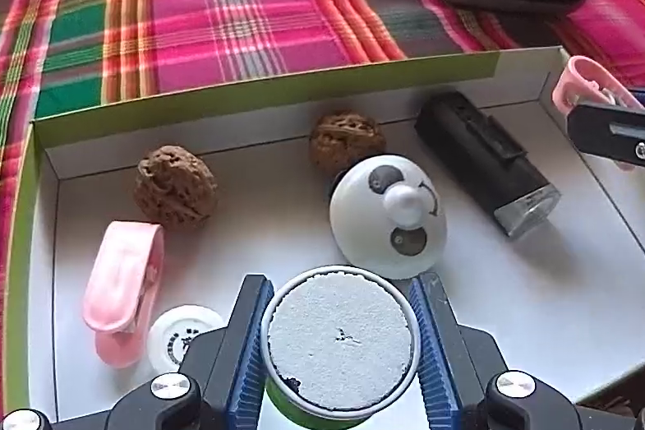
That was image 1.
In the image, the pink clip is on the right.
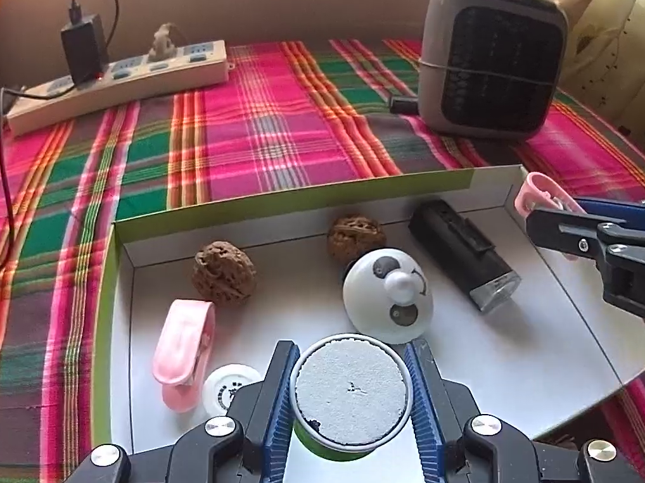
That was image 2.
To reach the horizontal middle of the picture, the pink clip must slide left.
